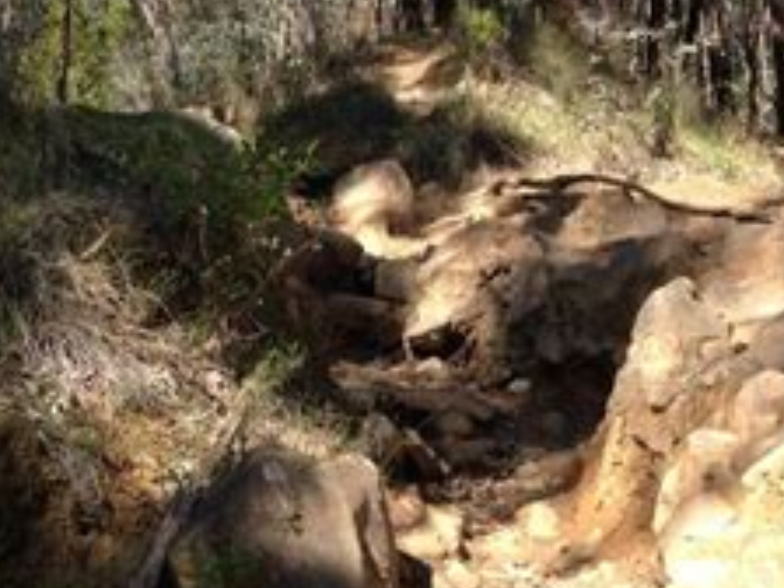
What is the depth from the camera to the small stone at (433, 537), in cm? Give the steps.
Edge pixels: (395, 535), (463, 535)
Real span parallel to the image plane ≈ 23.7 cm
Span in the image = 463 - 395 = 68 px
Focal length ≈ 1660 px
Depth = focal length * real span / span in the image = 1660 * 23.7 / 68 = 578.6 cm
